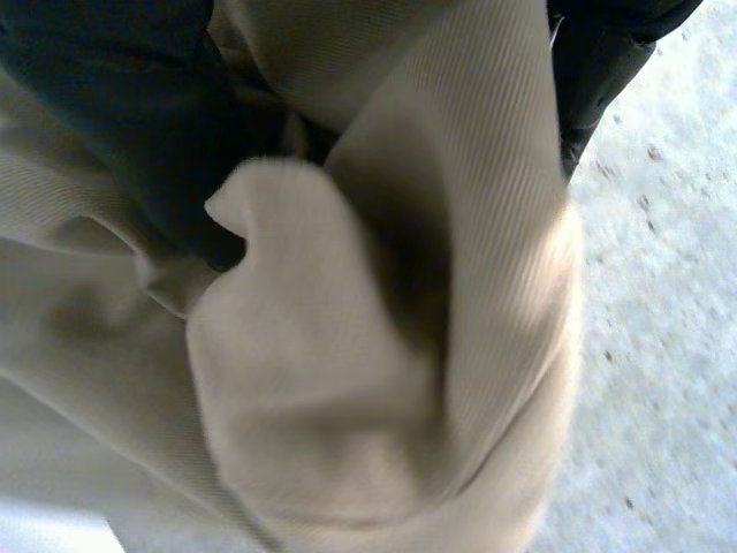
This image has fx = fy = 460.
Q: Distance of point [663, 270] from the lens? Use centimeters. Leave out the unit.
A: 44.5
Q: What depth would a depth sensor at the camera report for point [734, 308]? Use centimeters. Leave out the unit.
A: 43.5
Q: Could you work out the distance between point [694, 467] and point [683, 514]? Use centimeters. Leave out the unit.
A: 4.3
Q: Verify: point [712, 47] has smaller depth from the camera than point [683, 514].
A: no
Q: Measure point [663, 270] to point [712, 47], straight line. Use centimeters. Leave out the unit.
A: 26.0
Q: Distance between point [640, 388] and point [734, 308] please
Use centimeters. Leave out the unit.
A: 12.4
